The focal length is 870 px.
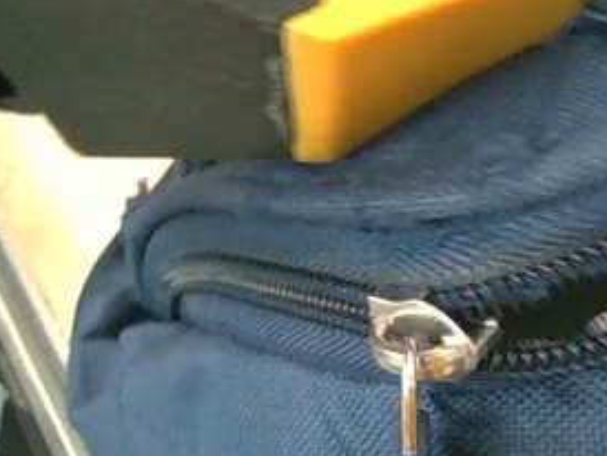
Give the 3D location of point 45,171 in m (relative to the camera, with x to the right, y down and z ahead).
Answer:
(-0.144, -0.032, 0.513)

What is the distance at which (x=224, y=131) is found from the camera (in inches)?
3.76

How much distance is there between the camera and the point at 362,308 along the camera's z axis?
0.312ft

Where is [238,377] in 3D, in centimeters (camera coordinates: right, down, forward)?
(-0.8, 2.0, 11.7)

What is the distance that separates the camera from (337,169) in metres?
0.098

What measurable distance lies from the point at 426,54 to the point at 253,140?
2.3 cm

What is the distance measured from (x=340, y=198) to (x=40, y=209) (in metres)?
0.430

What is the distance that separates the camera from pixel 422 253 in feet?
0.294

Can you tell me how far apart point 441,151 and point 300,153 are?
0.054ft

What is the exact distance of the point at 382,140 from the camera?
95 millimetres

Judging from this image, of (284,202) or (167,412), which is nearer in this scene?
(284,202)

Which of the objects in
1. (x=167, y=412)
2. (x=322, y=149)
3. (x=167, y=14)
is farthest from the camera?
(x=167, y=412)

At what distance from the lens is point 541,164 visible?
8.2 cm

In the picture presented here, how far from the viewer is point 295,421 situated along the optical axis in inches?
4.21

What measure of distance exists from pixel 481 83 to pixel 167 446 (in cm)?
7.4

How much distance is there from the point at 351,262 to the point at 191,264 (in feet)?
0.102

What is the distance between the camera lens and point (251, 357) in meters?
0.116

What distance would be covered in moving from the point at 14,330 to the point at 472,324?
1.324 feet

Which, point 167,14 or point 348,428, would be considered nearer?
point 167,14

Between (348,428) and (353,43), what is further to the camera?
(348,428)

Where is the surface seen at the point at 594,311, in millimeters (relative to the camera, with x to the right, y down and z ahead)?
(30, 9, 88)

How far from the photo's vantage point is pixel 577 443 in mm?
91

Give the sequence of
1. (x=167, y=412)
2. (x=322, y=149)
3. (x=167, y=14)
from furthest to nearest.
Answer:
(x=167, y=412)
(x=322, y=149)
(x=167, y=14)
